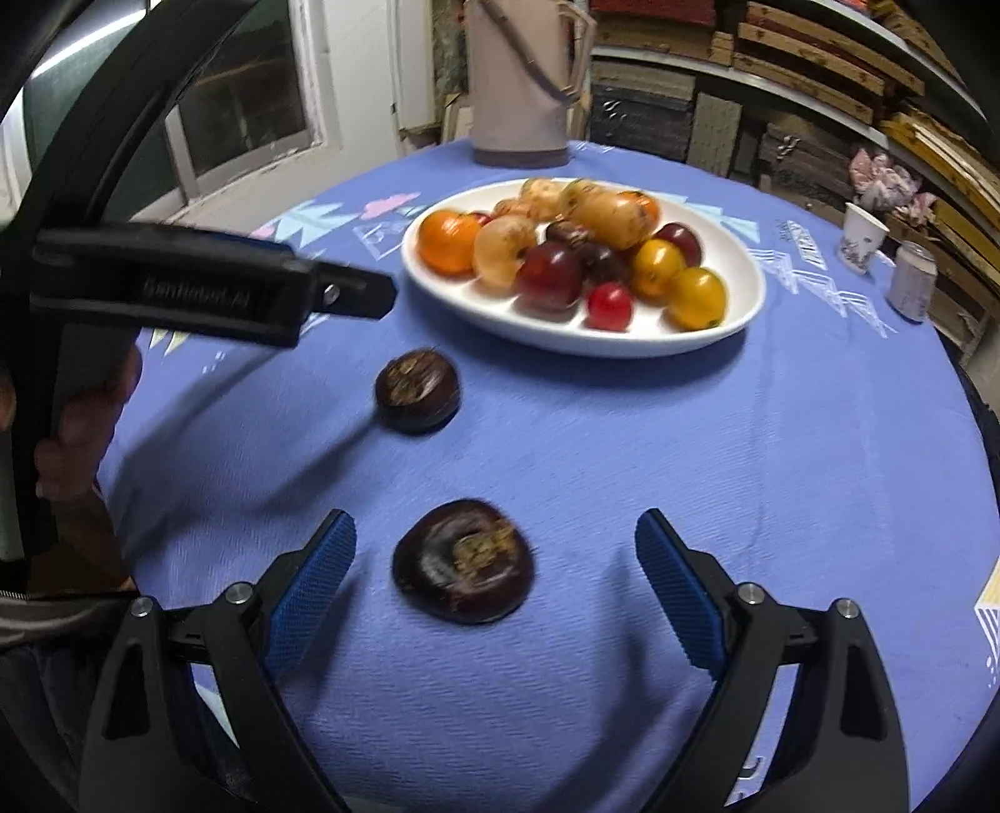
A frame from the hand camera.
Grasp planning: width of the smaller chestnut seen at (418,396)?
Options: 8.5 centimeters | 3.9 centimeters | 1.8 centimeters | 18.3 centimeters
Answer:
3.9 centimeters
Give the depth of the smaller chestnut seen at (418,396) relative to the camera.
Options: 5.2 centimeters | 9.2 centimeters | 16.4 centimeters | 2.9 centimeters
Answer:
16.4 centimeters
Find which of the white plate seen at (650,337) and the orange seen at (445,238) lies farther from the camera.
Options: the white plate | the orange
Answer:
the orange
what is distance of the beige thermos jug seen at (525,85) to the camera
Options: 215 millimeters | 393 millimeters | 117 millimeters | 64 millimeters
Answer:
393 millimeters
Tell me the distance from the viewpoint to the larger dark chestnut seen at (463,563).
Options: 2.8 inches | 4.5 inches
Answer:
4.5 inches
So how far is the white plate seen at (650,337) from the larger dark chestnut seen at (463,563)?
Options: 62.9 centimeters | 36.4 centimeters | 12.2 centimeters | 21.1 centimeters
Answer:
12.2 centimeters
